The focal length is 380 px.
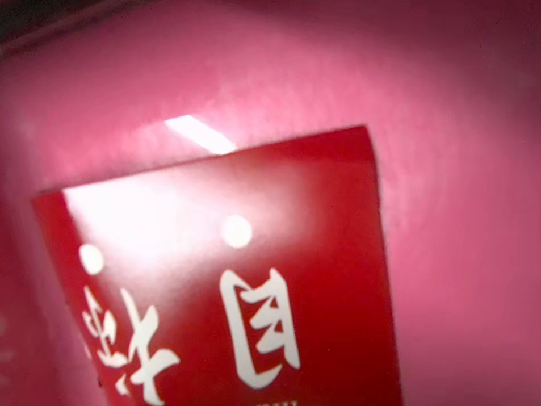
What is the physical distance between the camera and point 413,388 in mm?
101

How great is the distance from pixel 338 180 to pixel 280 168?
1.4 centimetres

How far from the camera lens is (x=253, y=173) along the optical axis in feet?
0.29

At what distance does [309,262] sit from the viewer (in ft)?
0.30

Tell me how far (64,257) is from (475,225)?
0.337 feet

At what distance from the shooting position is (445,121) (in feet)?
0.30

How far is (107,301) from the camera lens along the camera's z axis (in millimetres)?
96

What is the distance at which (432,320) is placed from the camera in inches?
3.87

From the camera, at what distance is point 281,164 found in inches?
3.52

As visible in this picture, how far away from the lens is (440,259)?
97 millimetres

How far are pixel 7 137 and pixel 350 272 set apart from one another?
0.308 feet

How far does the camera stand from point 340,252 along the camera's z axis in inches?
3.64

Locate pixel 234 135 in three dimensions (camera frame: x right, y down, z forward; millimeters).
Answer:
(-9, -15, 96)

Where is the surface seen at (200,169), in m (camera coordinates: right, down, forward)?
(-0.016, -0.007, 0.089)

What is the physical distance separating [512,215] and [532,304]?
22 mm

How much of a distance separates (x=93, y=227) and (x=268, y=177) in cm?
4.3

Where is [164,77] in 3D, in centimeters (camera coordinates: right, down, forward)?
(-2.5, -2.7, 9.5)

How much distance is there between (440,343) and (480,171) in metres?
0.04
